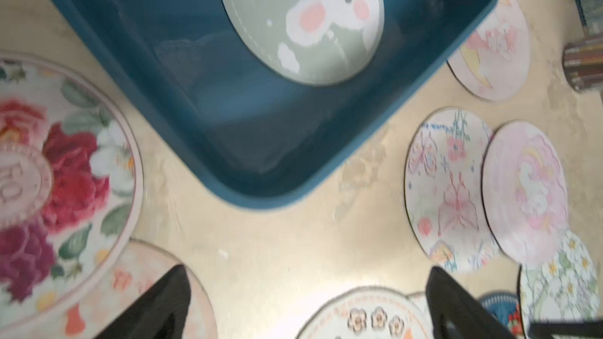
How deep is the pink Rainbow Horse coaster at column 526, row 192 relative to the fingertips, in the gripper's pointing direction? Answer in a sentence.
To be level with the pink Rainbow Horse coaster at column 526, row 192, the gripper must still advance 0.213 metres.
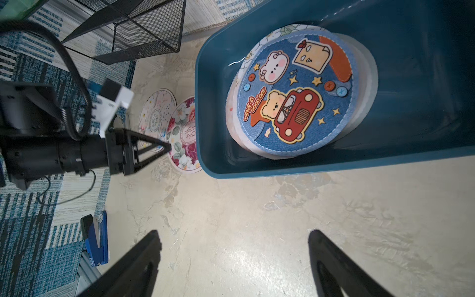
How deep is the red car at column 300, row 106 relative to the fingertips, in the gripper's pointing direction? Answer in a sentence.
To be level with the red car at column 300, row 106, the gripper must still advance 0.183 metres.
